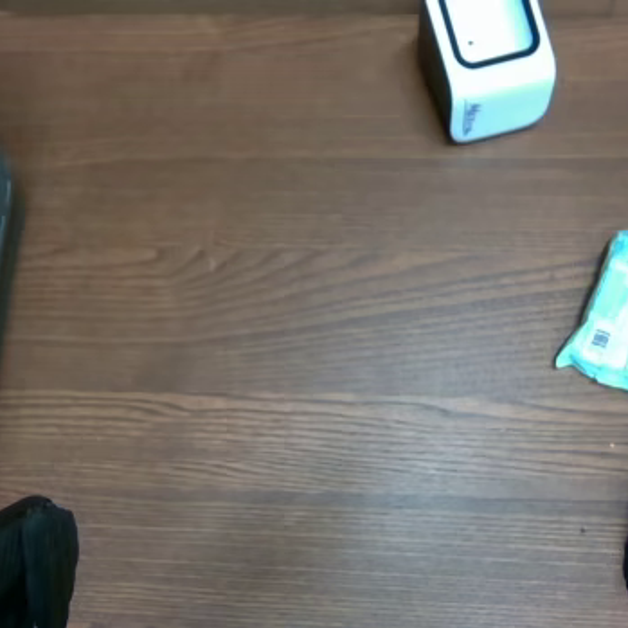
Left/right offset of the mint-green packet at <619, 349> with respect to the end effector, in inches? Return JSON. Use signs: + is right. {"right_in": 8.0}
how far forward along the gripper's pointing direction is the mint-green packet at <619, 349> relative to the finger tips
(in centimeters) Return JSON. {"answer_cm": 30.7}
